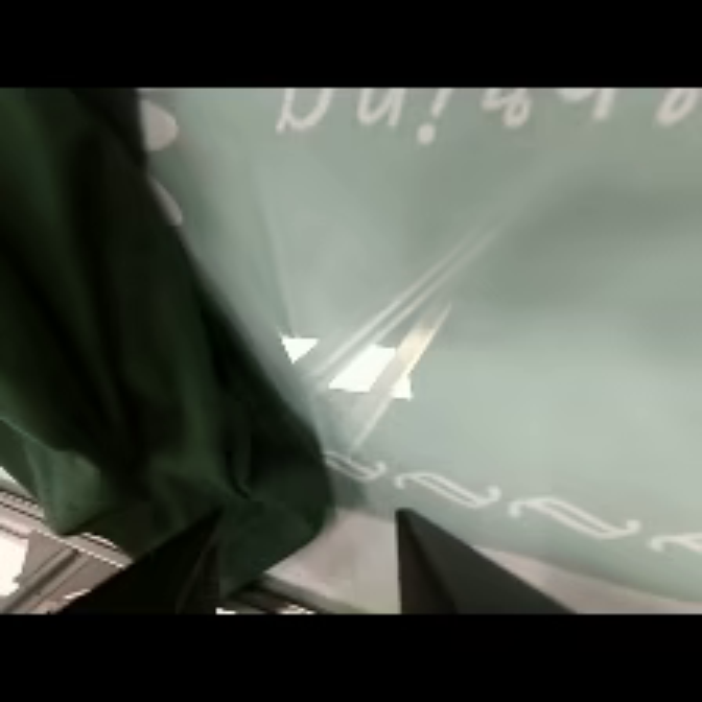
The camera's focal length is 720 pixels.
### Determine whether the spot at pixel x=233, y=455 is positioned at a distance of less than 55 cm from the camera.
yes

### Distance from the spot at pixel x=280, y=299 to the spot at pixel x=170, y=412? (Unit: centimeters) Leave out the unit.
7.6

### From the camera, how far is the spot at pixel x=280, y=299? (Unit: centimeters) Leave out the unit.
21.2

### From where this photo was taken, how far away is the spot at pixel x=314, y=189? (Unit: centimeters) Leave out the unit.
18.2

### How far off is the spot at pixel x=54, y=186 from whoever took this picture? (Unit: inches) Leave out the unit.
8.3

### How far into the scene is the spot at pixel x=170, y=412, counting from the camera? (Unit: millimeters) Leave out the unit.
264

